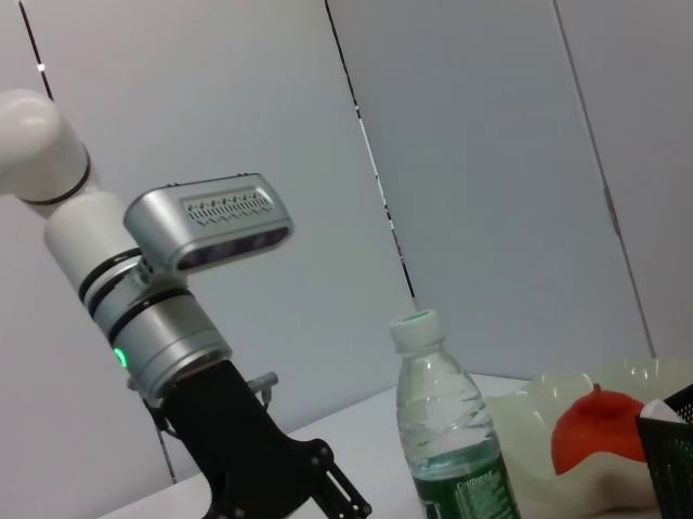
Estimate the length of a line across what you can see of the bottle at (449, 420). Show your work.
Actual size ≈ 5.8 cm
Edges: (399, 435), (489, 409)
Size in the image = √((489 − 399)² + (435 − 409)²) = 94 px
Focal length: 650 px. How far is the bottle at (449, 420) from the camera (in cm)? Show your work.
Depth = focal length × actual size / size in the image = 650 × 5.8 / 94 = 40.1 cm
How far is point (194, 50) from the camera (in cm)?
88.7
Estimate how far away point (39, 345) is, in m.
0.806
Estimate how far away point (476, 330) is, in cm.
88.3
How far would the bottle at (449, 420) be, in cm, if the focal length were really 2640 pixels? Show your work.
Depth = focal length × actual size / size in the image = 2640 × 5.8 / 94 = 162.9 cm
